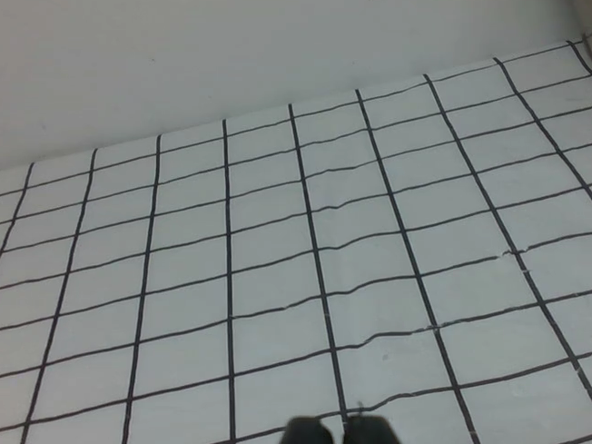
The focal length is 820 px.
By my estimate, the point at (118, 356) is 41 centimeters from the camera.
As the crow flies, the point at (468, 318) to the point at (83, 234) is 26 centimeters.
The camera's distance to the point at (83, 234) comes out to 52 centimeters.
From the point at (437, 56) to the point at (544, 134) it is 13 centimeters.
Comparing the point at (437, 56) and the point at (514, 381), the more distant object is the point at (437, 56).
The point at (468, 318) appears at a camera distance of 37 centimeters.
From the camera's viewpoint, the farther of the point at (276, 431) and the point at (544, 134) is the point at (544, 134).
